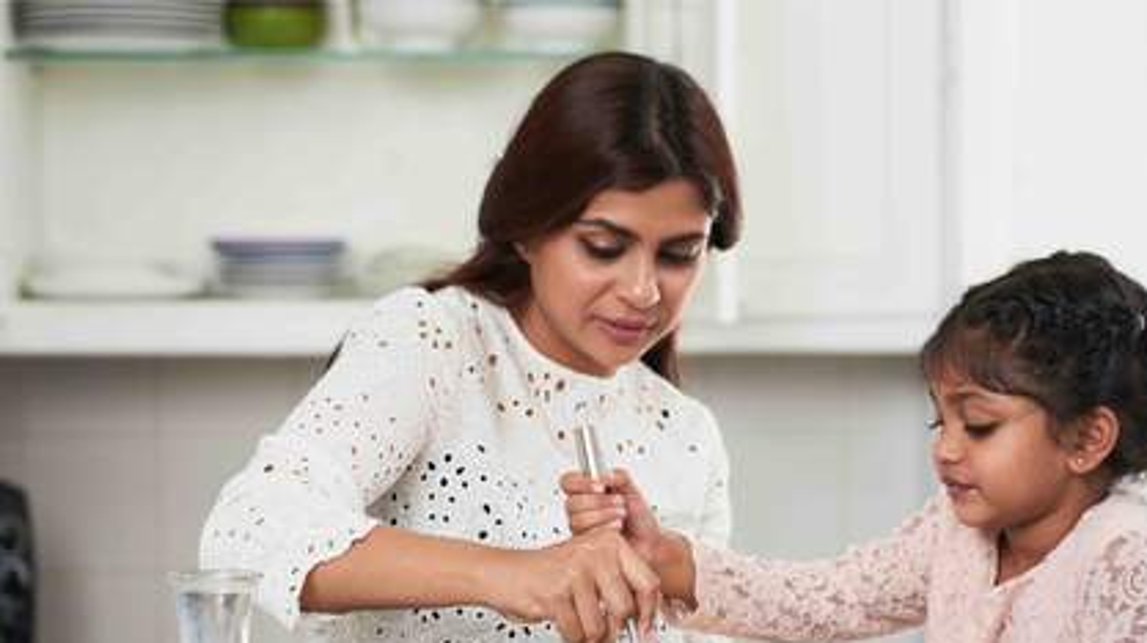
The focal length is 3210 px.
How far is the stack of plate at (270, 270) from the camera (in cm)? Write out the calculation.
Opposite edges: (215, 266), (347, 266)
Physical span ~ 16.2 cm
Span in pixels = 347 - 215 = 132 px
Depth = focal length * physical span / span in pixels = 3210 * 16.2 / 132 = 394.0 cm
